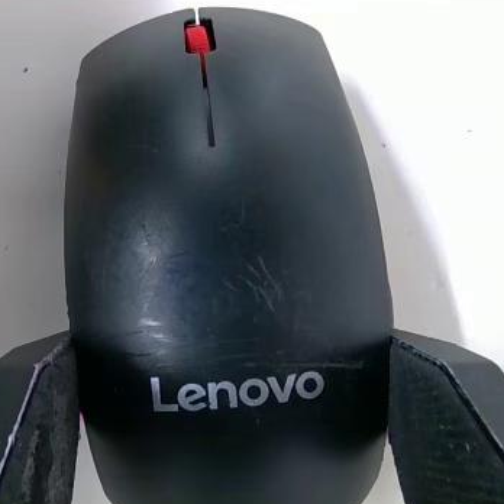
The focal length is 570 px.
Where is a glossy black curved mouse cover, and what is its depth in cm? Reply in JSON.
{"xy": [228, 296], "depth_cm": 8.5}
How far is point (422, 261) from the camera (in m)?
0.124
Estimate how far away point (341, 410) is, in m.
0.085
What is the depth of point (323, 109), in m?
0.104
